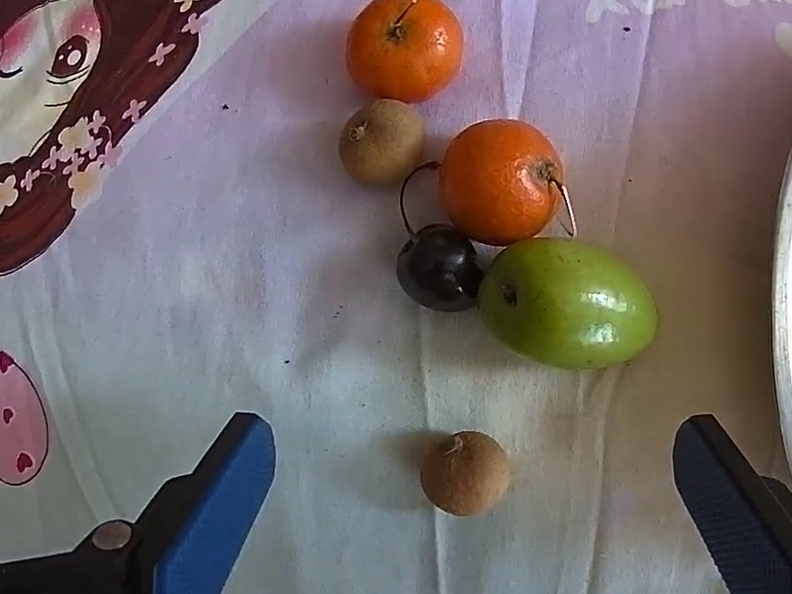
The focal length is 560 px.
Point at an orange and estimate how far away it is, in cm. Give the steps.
Location: (501, 182)
Opposite edges: (439, 194), (564, 169)
Apparent span = sqrt((564 - 439)**2 + (194 - 169)**2) = 127 px
True span ~ 3.7 cm
Depth = focal length * true span / apparent span = 560 * 3.7 / 127 = 16.3 cm
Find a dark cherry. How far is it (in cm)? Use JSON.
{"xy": [439, 269], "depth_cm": 15.7}
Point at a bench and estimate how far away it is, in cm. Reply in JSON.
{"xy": [255, 355], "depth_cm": 16.7}
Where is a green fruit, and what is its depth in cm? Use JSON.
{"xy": [567, 302], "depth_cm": 14.3}
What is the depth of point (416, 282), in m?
0.158
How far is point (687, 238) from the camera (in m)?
0.180
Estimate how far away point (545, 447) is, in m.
0.170
